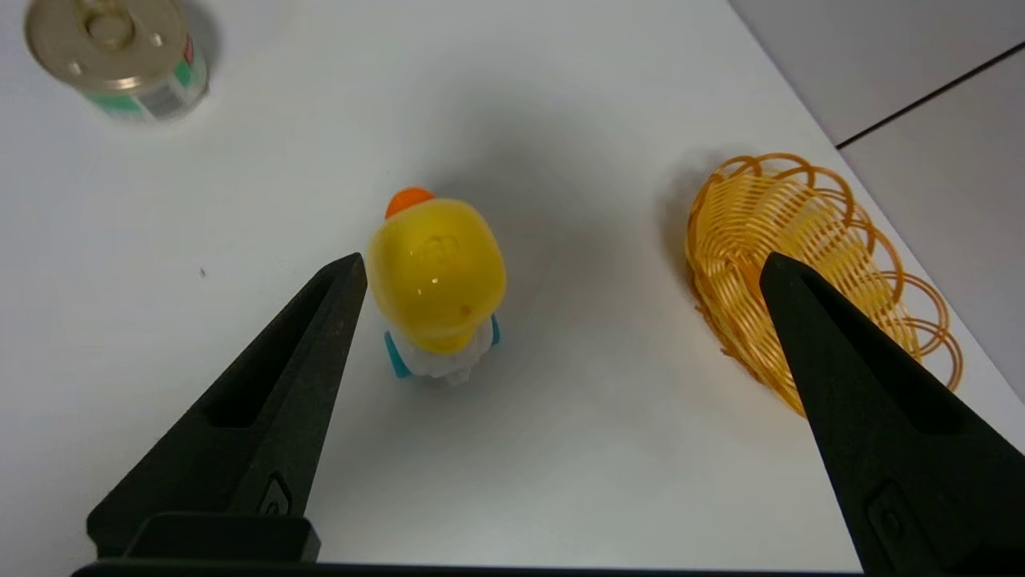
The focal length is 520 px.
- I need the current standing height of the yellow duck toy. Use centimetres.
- 11.7 centimetres
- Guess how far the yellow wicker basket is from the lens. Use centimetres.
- 30.4 centimetres
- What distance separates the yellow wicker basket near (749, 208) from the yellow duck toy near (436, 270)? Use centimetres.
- 21.1 centimetres
